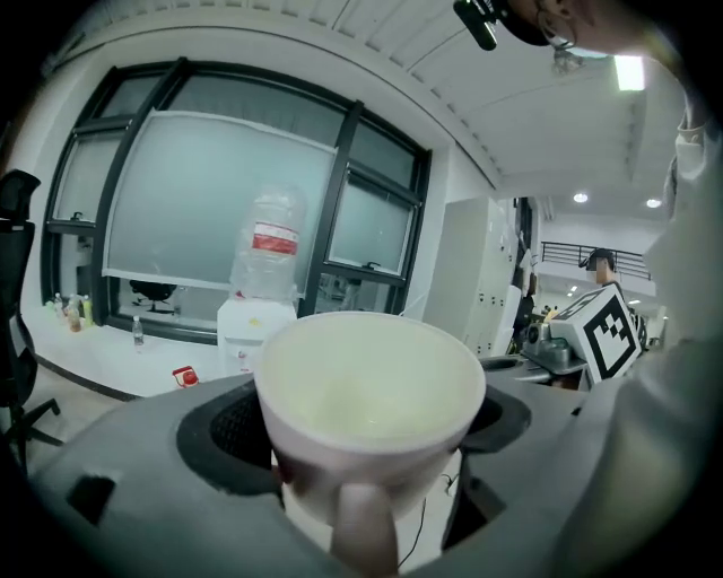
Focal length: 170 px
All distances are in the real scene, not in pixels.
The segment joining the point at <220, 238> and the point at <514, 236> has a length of 8.5 feet.
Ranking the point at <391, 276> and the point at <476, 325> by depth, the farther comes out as the point at <391, 276>.
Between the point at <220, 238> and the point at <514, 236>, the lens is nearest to the point at <220, 238>.
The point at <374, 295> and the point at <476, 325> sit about 3.4 feet from each other.
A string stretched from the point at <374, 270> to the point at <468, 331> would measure 3.0 feet.
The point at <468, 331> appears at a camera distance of 3.7 feet.
